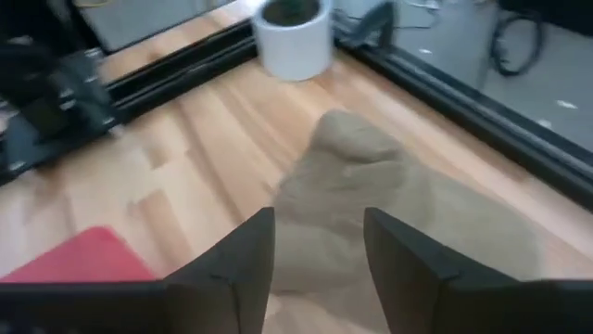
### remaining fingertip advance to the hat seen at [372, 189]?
Along the gripper's pointing direction, the hat seen at [372, 189] lies ahead of the fingertips by 4.9 in.

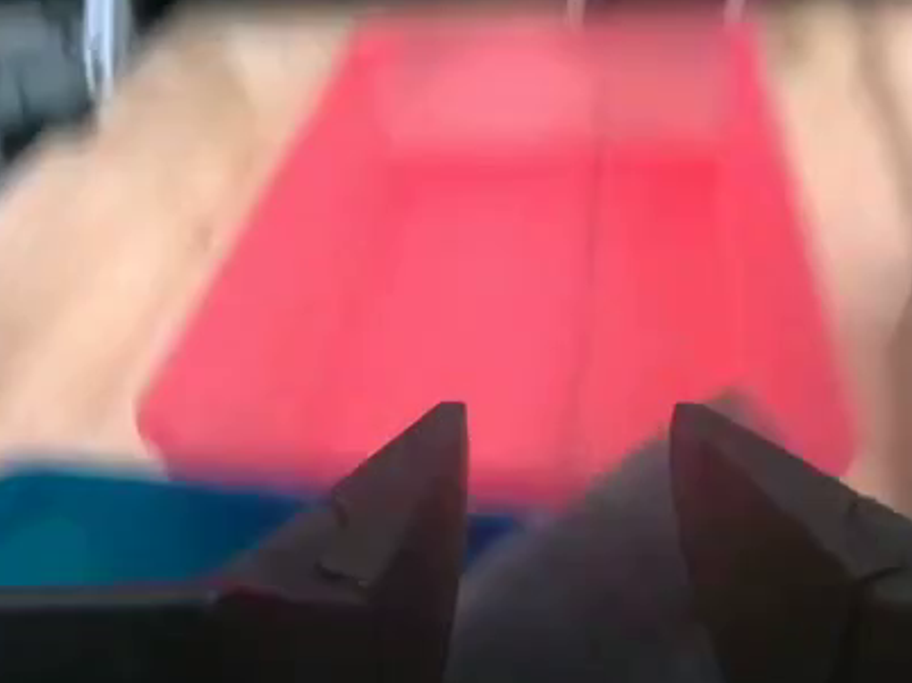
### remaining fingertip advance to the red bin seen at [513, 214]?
Along the gripper's pointing direction, the red bin seen at [513, 214] lies ahead of the fingertips by 10.2 in.

